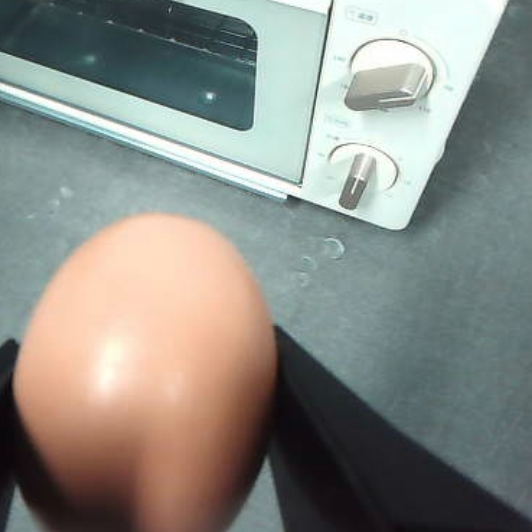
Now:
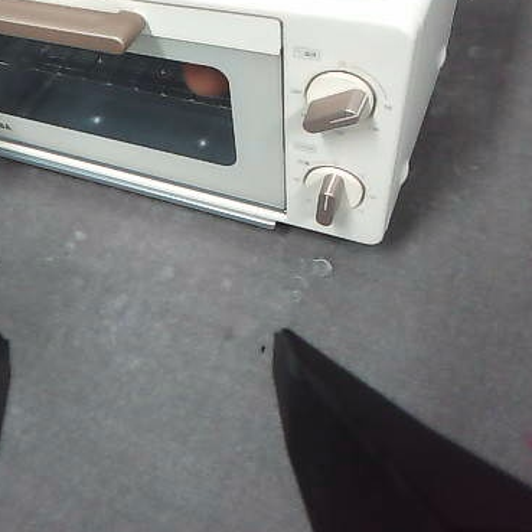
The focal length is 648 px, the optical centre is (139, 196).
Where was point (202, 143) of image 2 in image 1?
[209, 96]
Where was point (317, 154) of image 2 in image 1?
[351, 130]
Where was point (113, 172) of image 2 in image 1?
[107, 123]
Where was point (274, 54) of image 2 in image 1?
[320, 11]
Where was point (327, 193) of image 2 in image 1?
[358, 177]
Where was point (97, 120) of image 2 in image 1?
[91, 61]
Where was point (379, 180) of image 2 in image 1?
[419, 167]
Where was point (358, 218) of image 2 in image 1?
[385, 202]
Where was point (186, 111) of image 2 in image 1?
[192, 57]
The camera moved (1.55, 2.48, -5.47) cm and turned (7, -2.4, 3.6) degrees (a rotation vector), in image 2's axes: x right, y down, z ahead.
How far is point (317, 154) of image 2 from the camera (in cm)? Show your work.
In image 1: (351, 130)
Lens distortion: small
With the camera's turn undone = (351, 130) rotated by (-7, 2.4, -3.6) degrees = (378, 195)
Disparity in x = 378 - 317 = 61 px
Pixels from centre = 378 - 139 = 239 px
Depth = (focal length · move right - pixels from centre · move ahead) / disparity = (648 · 1.55 - 239 · (-5.47)) / 61 = (1004.4 - (-1307.33)) / 61 = 2311.73 / 61 = 37.9 cm
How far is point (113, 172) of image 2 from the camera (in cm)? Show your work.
In image 1: (107, 123)
Lens distortion: small
With the camera's turn undone = (107, 123) rotated by (-7, 2.4, -3.6) degrees = (132, 204)
Disparity in y = 204 - 172 = 32 px
Pixels from centre = 204 - 196 = 8 px
Depth = (focal length · move down - pixels from centre · move ahead) / disparity = (648 · 2.48 - 8 · (-5.47)) / 32 = (1607.04 - (-43.76)) / 32 = 1650.8 / 32 = 51.6 cm
